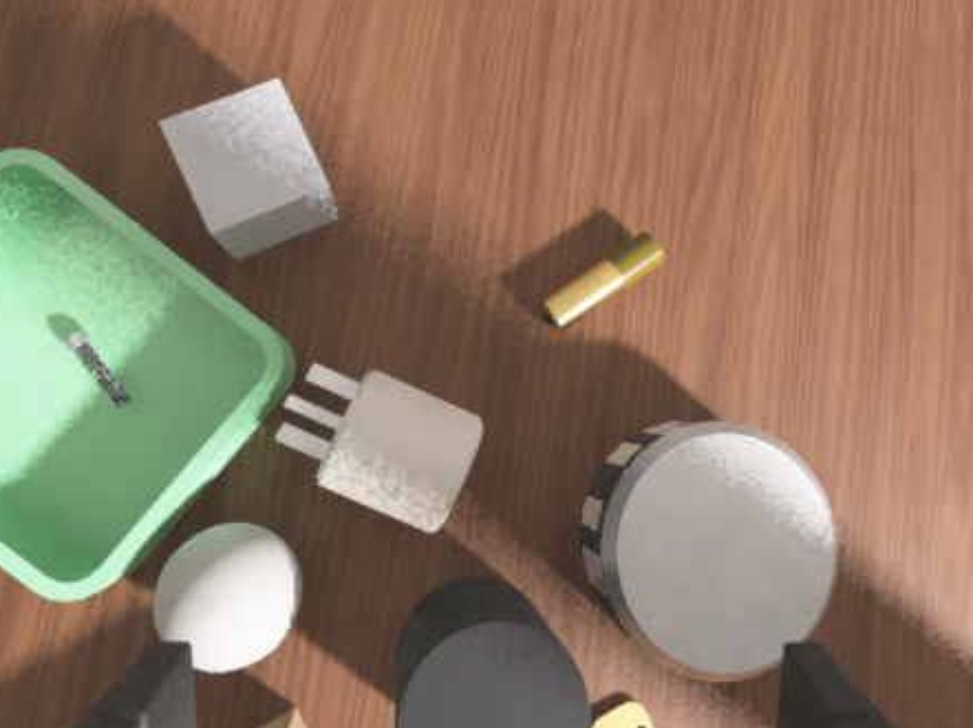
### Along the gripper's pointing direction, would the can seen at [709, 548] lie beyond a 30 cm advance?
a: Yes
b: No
b

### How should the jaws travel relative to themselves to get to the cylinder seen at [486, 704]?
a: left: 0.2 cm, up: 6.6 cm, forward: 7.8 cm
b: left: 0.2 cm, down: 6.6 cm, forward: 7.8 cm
b

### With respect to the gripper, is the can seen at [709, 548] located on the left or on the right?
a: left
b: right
b

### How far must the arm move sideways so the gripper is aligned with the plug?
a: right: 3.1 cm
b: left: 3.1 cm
b

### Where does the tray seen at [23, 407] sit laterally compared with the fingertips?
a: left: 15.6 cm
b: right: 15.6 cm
a

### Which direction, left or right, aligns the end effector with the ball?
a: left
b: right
a

